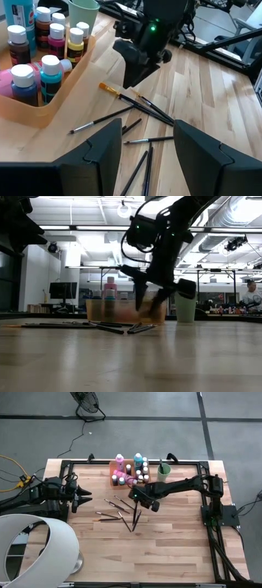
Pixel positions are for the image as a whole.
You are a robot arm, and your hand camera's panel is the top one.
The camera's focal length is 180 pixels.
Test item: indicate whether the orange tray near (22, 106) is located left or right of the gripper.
left
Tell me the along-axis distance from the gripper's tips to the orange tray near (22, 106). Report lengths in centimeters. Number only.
13.6
